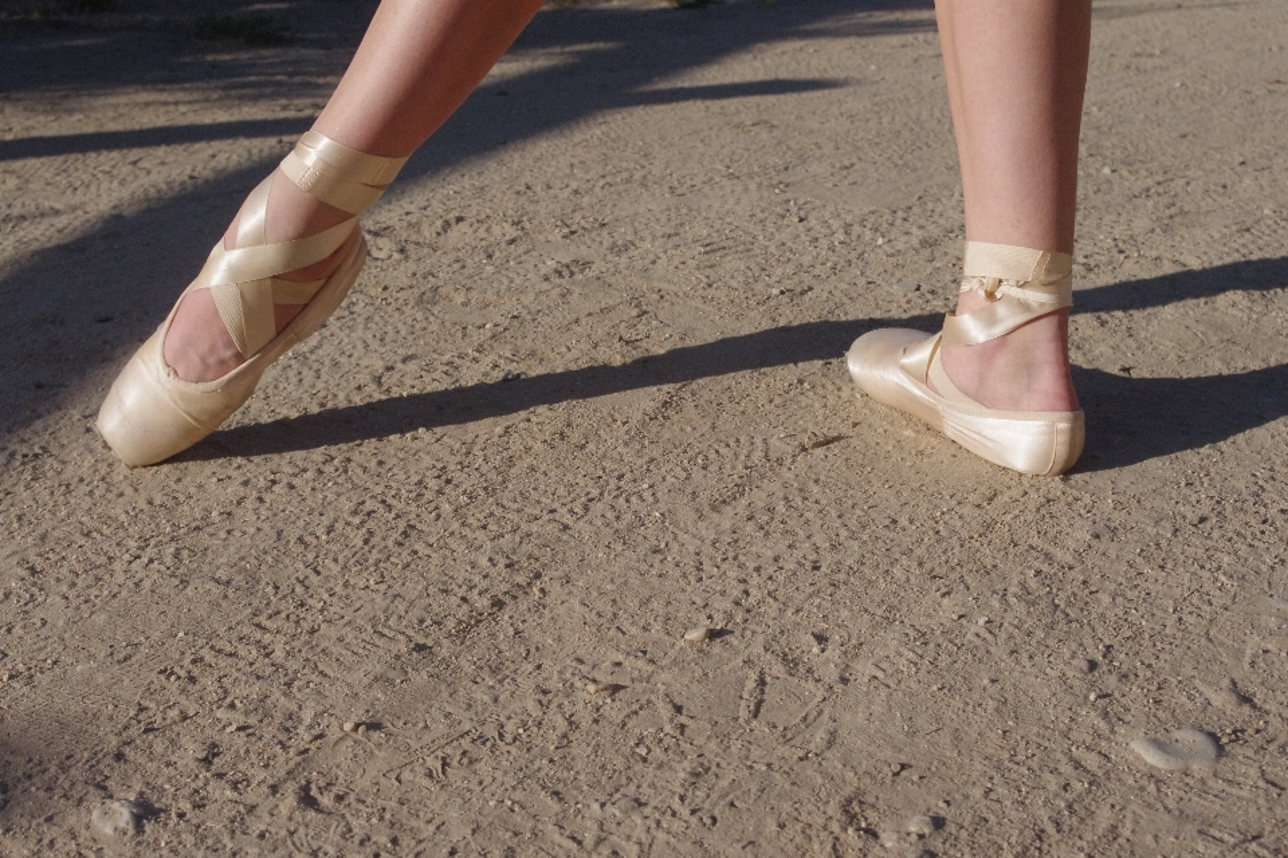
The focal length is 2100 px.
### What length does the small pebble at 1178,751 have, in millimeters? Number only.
46

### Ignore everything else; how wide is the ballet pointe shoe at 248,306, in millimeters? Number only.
79

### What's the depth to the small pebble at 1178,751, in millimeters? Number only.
1120

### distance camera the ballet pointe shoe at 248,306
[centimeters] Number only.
139.2

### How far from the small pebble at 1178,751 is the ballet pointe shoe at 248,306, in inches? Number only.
26.0

